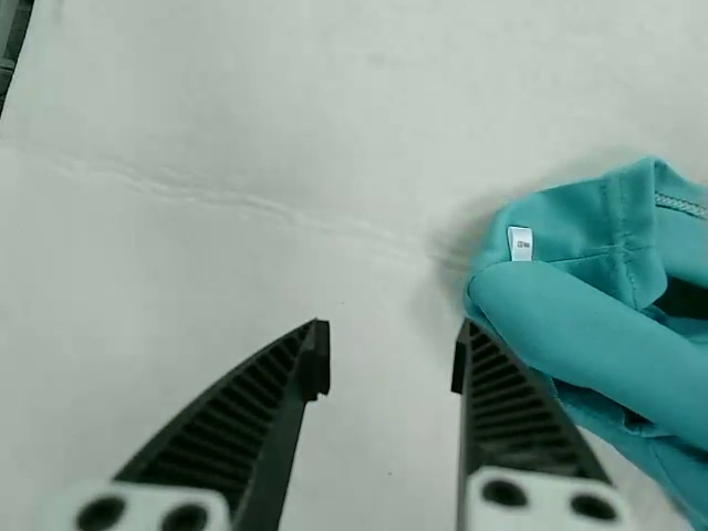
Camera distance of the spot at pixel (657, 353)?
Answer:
179 millimeters
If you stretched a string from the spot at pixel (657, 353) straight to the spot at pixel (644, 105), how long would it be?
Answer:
110 millimeters
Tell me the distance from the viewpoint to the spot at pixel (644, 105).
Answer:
219 millimeters
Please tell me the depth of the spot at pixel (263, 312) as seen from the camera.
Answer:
262 millimeters
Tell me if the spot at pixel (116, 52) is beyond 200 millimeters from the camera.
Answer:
yes
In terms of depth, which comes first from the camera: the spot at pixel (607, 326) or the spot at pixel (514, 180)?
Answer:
the spot at pixel (607, 326)
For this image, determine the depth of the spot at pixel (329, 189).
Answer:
256 millimeters
